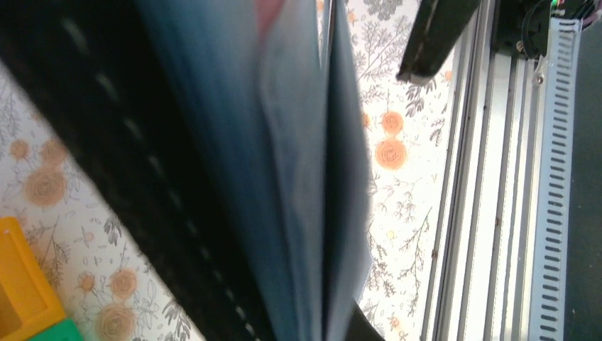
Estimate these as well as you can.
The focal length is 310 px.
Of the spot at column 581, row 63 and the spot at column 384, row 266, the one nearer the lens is the spot at column 384, row 266.
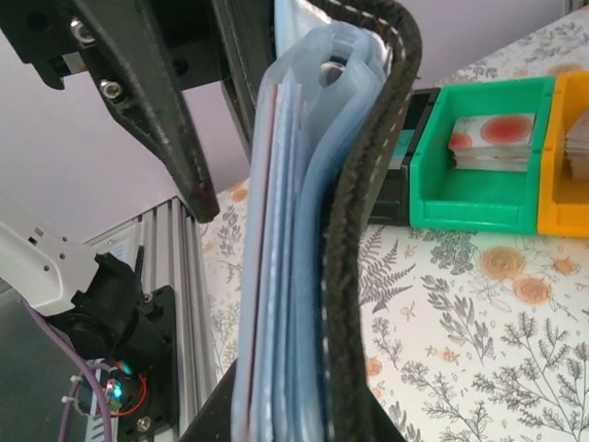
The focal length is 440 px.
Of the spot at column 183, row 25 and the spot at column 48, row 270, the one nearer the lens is the spot at column 183, row 25.
